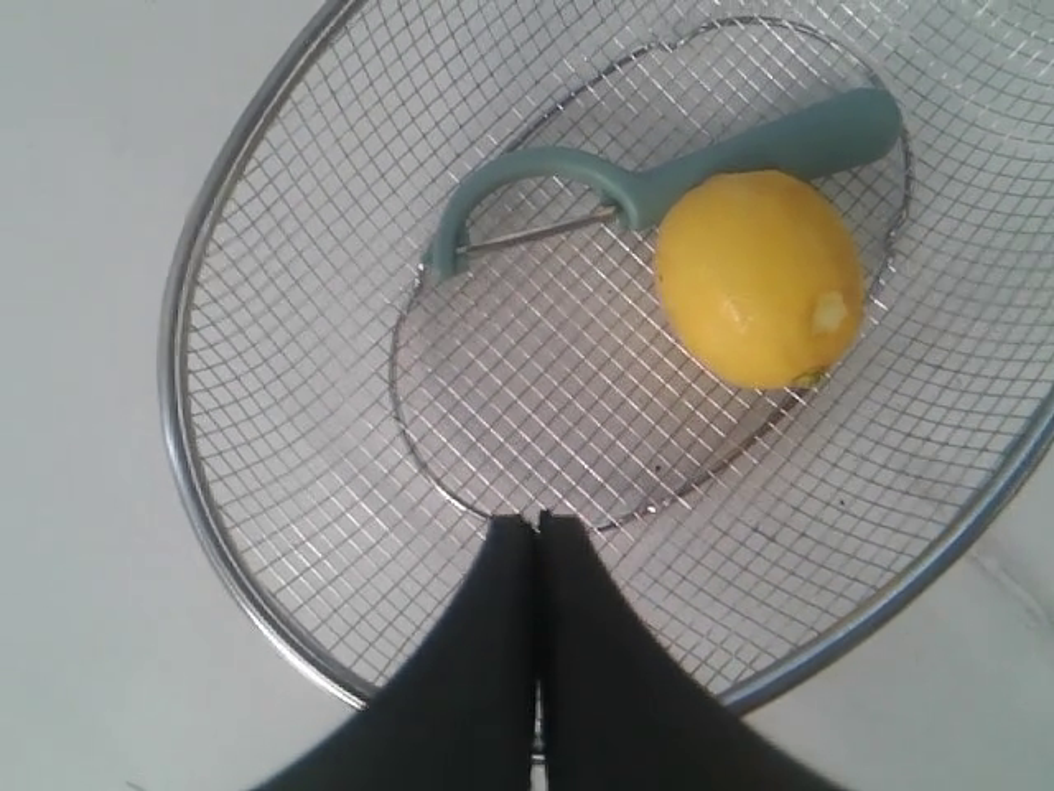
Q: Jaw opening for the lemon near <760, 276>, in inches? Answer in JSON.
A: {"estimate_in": 2.2}
